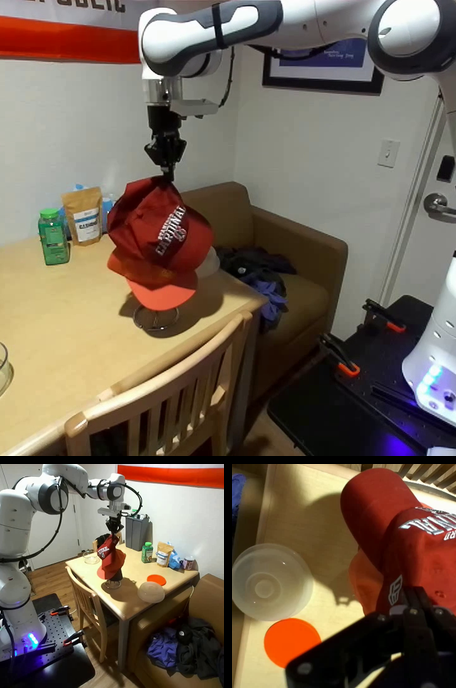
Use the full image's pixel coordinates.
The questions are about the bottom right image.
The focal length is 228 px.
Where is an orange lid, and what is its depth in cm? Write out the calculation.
Pixel: (291, 641)
Edges: (266, 654), (310, 624)
Apparent span = sqrt((310 - 266)^2 + (654 - 624)^2) = 53 px
Physical span: about 14.7 cm
Distance from the camera = focal length * physical span / apparent span = 228 * 14.7 / 53 = 63.2 cm
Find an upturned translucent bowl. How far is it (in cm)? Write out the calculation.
Pixel: (270, 582)
Edges: (267, 621), (274, 544)
Apparent span = sqrt((274 - 267)^2 + (621 - 544)^2) = 77 px
Physical span: about 18.6 cm
Distance from the camera = focal length * physical span / apparent span = 228 * 18.6 / 77 = 55.1 cm
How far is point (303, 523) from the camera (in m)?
0.554
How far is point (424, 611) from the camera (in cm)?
13.2
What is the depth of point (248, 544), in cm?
65.8
